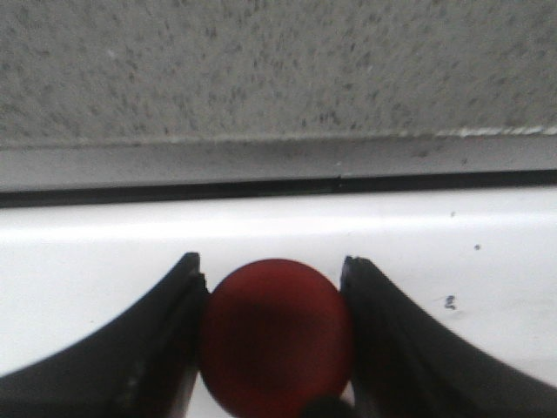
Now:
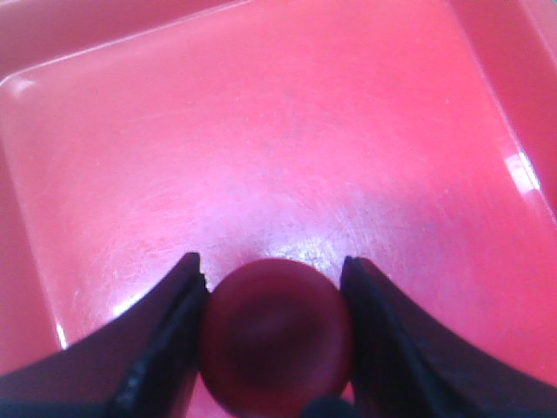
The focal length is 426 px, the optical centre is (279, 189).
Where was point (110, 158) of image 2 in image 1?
out of view
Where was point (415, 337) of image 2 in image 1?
on the gripper
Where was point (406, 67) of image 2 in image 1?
out of view
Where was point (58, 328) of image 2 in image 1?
out of view
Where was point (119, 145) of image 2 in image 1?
out of view
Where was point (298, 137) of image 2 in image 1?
out of view
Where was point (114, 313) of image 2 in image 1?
out of view
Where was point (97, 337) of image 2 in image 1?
on the gripper
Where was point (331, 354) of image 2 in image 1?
moved
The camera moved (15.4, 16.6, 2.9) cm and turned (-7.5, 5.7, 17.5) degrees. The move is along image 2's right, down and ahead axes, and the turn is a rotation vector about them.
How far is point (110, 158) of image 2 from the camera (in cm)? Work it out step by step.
Match in image 1: out of view, so can't triangulate
Depth by eye ~ 18.9 cm
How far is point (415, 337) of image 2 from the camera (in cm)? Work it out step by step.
Match in image 1: it moves with the camera, so can't triangulate
Depth by eye ~ 7.9 cm
